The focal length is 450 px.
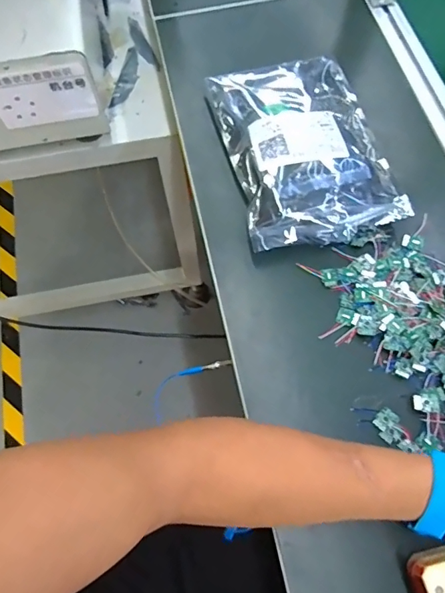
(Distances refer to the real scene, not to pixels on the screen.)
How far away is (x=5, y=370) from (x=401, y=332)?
1.07 meters

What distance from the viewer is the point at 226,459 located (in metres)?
0.31

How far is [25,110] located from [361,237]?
43.7 centimetres

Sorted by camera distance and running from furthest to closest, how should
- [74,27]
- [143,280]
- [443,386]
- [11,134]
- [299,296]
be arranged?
1. [143,280]
2. [11,134]
3. [74,27]
4. [299,296]
5. [443,386]

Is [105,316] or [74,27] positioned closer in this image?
[74,27]

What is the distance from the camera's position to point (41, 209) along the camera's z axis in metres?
1.33

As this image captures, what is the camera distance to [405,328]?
424 mm

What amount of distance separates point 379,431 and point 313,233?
0.20 m

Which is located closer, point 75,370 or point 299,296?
point 299,296

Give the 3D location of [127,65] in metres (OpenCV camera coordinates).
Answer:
(-0.150, -0.367, 0.706)

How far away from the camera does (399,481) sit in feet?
1.03

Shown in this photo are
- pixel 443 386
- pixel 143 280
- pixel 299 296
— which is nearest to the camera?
pixel 443 386

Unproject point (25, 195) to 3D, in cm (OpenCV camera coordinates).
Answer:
(-58.2, -29.9, 131.3)

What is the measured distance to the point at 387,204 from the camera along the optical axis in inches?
18.64

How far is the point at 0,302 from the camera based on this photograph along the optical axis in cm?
110.5

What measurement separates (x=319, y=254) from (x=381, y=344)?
0.12m

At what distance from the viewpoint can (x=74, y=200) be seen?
1.34 meters

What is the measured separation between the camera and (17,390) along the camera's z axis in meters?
1.18

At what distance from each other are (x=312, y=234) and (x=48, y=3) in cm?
42.1

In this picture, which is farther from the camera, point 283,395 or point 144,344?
point 144,344

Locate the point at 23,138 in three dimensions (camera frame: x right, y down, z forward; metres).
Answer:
(-0.269, -0.213, 0.601)

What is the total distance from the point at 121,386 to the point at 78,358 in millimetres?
137

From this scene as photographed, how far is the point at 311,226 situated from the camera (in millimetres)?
467
